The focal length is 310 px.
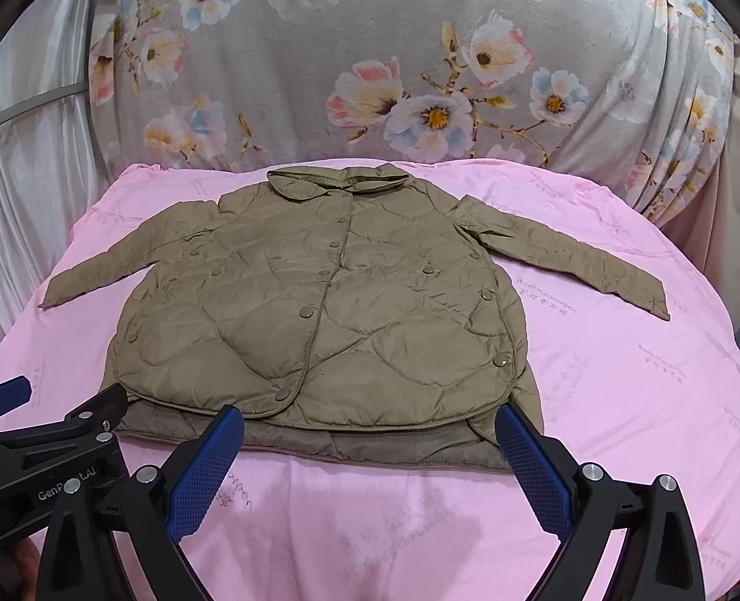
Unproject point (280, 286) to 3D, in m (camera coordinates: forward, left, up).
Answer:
(0.327, 0.096, 0.015)

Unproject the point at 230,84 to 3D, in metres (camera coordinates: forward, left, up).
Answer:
(0.566, 0.333, 0.531)

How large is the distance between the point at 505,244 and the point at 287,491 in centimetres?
42.4

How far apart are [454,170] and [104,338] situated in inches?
30.84

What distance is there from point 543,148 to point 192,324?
33.54 inches

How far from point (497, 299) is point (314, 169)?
439mm

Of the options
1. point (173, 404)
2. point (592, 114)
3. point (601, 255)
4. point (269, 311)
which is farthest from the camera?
point (592, 114)

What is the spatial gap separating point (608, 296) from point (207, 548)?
0.567 m

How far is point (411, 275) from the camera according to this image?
1.136 feet

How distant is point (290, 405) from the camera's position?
235mm

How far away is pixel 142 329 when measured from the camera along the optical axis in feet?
0.944

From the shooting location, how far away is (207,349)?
10.50 inches

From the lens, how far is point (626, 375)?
267 mm

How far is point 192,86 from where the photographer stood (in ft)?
1.818

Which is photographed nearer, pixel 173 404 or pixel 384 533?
pixel 384 533

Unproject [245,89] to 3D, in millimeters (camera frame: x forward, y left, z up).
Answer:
(581, 296, 513)

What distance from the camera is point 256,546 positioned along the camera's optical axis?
167 mm

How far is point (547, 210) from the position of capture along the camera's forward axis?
0.565 metres

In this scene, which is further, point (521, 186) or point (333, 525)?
point (521, 186)

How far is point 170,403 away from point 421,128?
29.18 inches

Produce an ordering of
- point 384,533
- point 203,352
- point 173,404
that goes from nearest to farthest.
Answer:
point 384,533 → point 173,404 → point 203,352

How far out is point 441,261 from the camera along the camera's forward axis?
37.4cm

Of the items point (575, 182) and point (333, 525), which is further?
point (575, 182)
